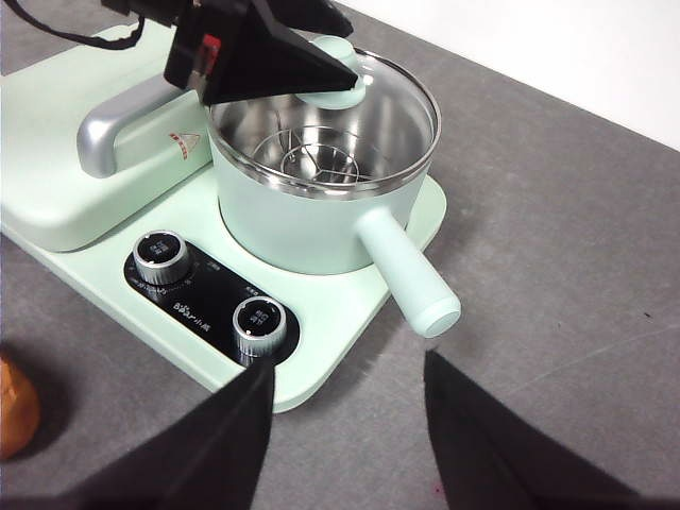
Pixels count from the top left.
Q: What distance is the steamer handle at column 430, row 307 from the camera at?
A: 0.27 m
Q: How much is the width of the steamer handle at column 430, row 307?
A: 0.03 m
Q: The steamer handle at column 430, row 307 — how long is it?
A: 0.09 m
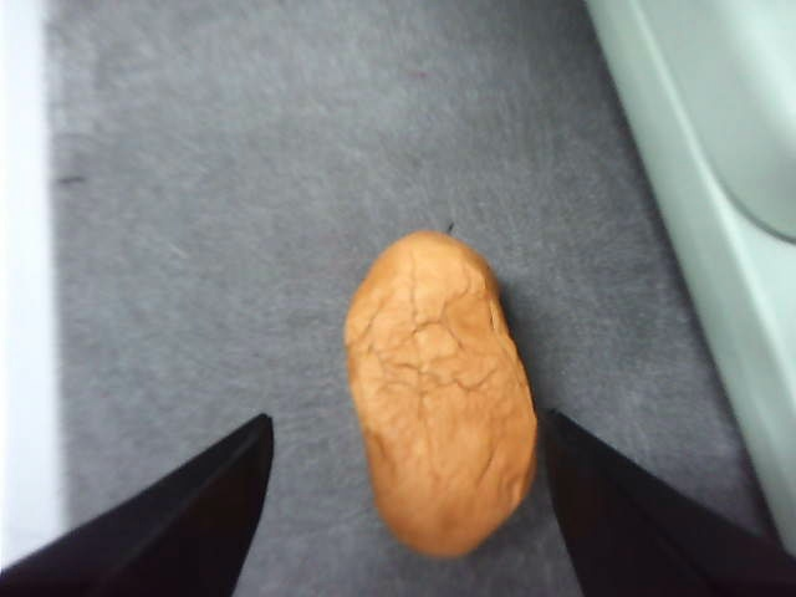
Q: What distance is the potato at column 438, row 379 from the camera at?
A: 0.15 m
Q: How much is the width of the potato at column 438, row 379?
A: 0.05 m
Q: The potato at column 438, row 379 — how long is it?
A: 0.09 m
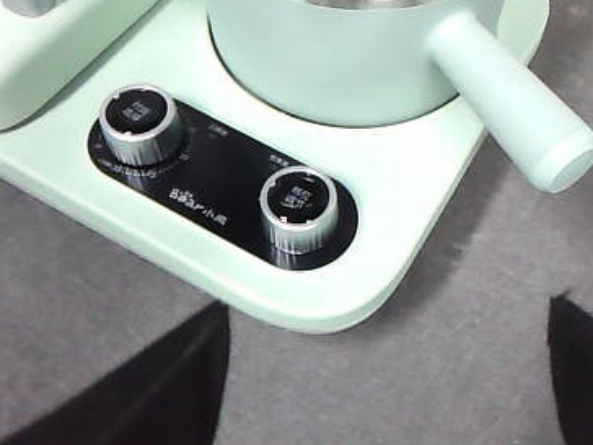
Q: What distance is the steamer handle at column 540, row 132 from the camera at?
A: 0.28 m
